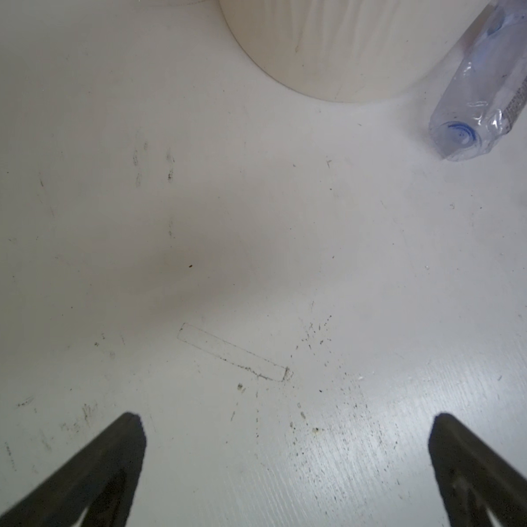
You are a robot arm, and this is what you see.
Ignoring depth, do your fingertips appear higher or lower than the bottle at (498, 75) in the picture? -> lower
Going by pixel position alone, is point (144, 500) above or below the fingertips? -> below
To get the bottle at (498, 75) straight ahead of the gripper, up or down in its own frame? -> up
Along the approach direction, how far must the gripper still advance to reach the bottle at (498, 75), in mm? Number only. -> 174
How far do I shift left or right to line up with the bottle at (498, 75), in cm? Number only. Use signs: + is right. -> 14.6
